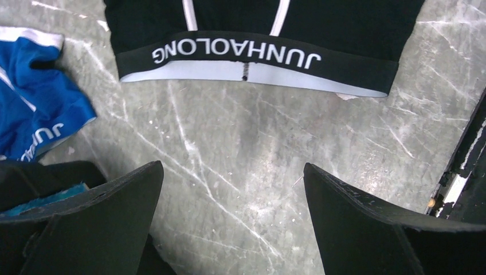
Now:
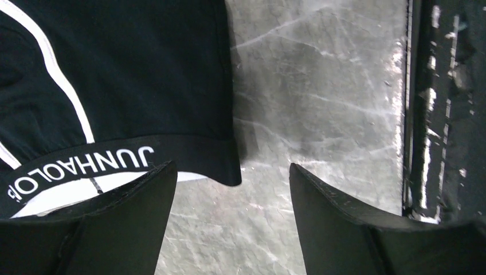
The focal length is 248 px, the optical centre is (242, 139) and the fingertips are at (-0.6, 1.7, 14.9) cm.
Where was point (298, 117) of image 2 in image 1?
[415, 78]
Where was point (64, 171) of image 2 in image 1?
[229, 49]
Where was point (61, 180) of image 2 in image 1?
[219, 55]
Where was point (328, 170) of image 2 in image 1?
[414, 120]
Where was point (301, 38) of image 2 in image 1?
[444, 33]
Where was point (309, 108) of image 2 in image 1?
[425, 75]
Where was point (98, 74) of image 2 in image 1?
out of view
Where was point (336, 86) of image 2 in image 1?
[448, 69]
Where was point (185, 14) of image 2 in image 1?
out of view
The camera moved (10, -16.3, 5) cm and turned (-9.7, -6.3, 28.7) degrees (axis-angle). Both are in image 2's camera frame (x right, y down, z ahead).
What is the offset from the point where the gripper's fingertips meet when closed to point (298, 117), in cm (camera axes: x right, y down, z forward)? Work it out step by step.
Match in image 1: (415, 78)
Lens distortion: small
With the camera's turn undone = (415, 78) rotated by (9.7, 6.3, -28.7) degrees = (404, -74)
Parallax in y = -74 - 117 = -191 px
Pixels from centre = -74 - 139 = -213 px
Depth = (focal length * move down - pixels from centre * move ahead) / parallax = (248 * (-16.3) - (-213) * 5) / (-191) = (-4042.4 - (-1065)) / (-191) = -2977.4 / (-191) = 15.6 cm
Right of the camera = (x - centre x) * depth / focal length = (298 - 242) * 15.6 / 248 = 3.5 cm
Down from the camera = (y - centre y) * depth / focal length = (117 - 139) * 15.6 / 248 = -1.4 cm
Offset = (right, down, depth) - fingertips = (3.5, -1.4, 15.6) - (-0.6, 1.7, 14.9) = (4.1, -3.1, 0.7) cm
Would closing now pinch that exact spot? no
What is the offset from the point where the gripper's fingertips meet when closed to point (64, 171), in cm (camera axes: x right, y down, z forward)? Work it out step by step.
Match in image 1: (229, 49)
Lens distortion: small
With the camera's turn undone = (229, 49) rotated by (9.7, 6.3, -28.7) degrees = (200, 13)
Parallax in y = 13 - 171 = -158 px
Pixels from centre = 13 - 139 = -126 px
Depth = (focal length * move down - pixels from centre * move ahead) / parallax = (248 * (-16.3) - (-126) * 5) / (-158) = (-4042.4 - (-630)) / (-158) = -3412.4 / (-158) = 21.6 cm
Right of the camera ≈ -15.7 cm
Down from the camera ≈ 2.9 cm
Offset = (right, down, depth) - fingertips = (-15.7, 2.9, 21.6) - (-0.6, 1.7, 14.9) = (-15.1, 1.2, 6.7) cm
Would closing now pinch that exact spot? no
